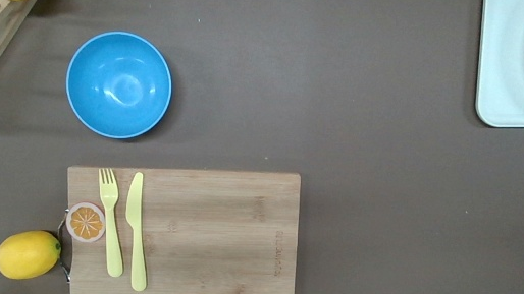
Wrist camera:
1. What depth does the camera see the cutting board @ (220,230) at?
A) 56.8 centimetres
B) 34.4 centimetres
A
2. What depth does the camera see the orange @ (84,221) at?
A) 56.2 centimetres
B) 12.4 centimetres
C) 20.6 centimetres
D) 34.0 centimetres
A
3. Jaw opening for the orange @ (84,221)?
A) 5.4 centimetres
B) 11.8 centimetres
A
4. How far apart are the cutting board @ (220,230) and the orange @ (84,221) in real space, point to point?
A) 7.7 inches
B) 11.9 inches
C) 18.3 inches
A
